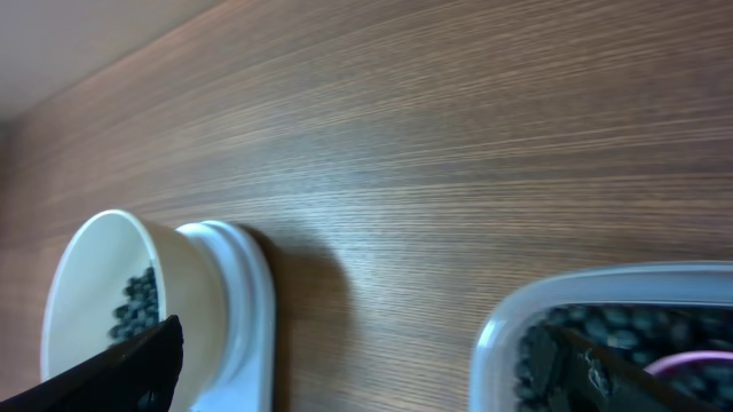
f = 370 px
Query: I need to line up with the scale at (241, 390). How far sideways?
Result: Left by 94 mm.
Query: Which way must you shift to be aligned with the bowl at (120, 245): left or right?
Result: Left.
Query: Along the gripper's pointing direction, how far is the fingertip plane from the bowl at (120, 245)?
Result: ~199 mm.
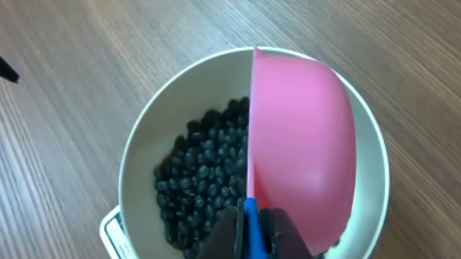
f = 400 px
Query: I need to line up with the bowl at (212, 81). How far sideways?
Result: Left by 33 mm.
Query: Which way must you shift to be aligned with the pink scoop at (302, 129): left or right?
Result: Right.
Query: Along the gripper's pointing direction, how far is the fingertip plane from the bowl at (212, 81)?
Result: ~198 mm.
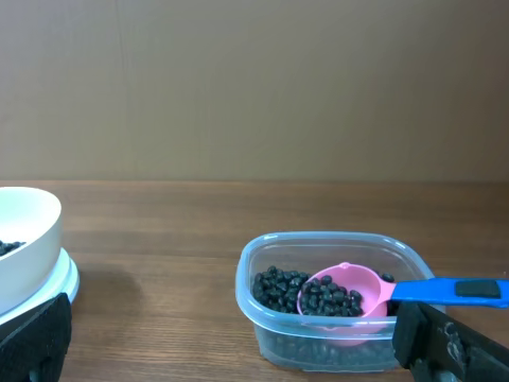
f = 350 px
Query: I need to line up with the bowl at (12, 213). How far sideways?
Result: Left by 255 mm.
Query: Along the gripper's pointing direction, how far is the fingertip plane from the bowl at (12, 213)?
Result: ~264 mm.
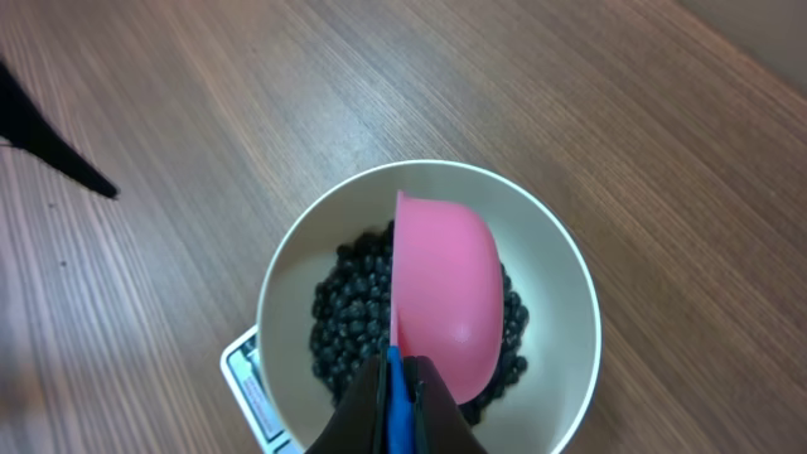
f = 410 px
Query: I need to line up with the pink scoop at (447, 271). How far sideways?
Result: Right by 14 mm.
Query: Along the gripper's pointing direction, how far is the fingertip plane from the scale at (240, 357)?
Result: ~155 mm.
